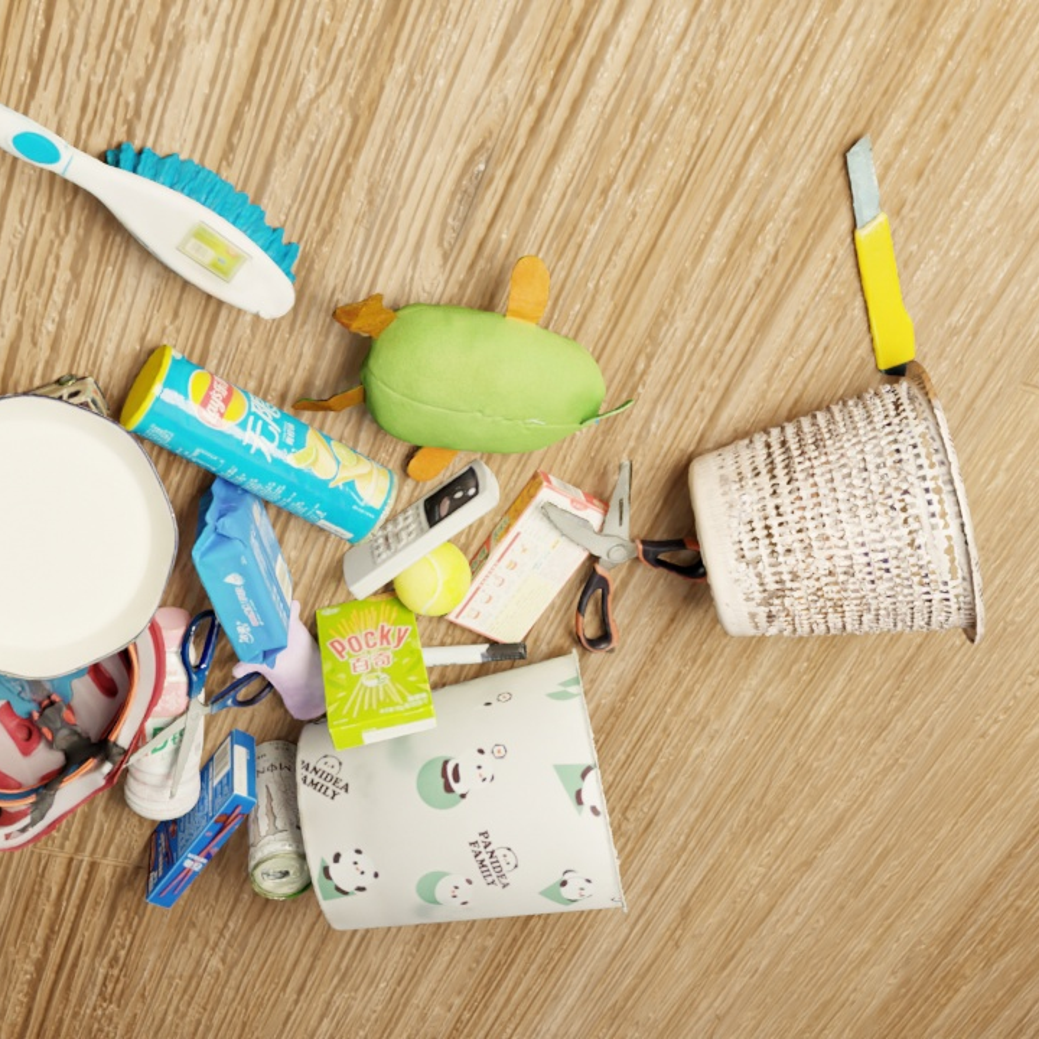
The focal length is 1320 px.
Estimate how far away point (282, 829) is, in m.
1.153
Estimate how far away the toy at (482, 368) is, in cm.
100.0
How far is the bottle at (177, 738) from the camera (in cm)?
115.7
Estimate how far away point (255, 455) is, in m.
0.987
